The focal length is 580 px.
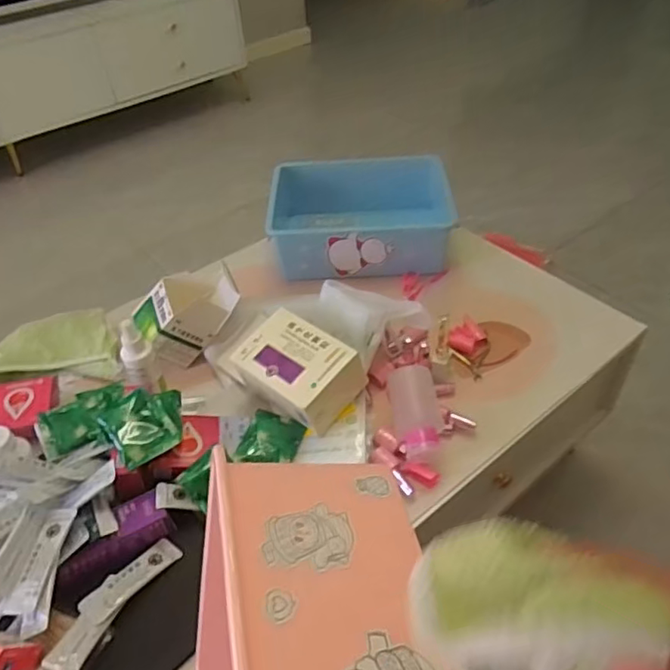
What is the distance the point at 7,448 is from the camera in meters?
0.666

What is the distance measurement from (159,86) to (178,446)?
6.449 feet

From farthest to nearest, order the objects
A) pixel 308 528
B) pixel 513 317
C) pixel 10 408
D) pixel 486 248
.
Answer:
pixel 486 248
pixel 513 317
pixel 10 408
pixel 308 528

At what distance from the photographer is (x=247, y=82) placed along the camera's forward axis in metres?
2.563

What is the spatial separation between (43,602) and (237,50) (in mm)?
2275

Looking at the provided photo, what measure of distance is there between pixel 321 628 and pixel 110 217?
6.146ft

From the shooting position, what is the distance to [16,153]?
2111 mm

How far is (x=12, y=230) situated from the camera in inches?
73.93

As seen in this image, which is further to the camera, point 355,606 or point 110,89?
point 110,89

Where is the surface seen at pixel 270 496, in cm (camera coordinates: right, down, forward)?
(-3.5, 8.8, 31.7)

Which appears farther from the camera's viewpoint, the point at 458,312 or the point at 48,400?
the point at 458,312

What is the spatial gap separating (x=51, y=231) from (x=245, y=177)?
65.6 cm

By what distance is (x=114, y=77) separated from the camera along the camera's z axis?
2151 mm

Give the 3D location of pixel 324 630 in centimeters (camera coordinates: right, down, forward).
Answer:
(-0.5, 13.7, 26.9)

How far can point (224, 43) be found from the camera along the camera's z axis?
227.7 cm

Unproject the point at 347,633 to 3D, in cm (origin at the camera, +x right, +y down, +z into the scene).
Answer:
(0.6, 13.8, 27.0)

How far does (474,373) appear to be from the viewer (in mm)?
843

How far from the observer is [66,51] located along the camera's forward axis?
201.7 cm

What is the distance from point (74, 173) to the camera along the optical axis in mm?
2152

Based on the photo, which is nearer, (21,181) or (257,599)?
(257,599)

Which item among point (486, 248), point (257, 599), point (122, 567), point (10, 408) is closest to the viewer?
point (257, 599)

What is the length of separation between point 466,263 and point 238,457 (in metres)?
0.528

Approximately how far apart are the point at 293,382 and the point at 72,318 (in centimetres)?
39.6
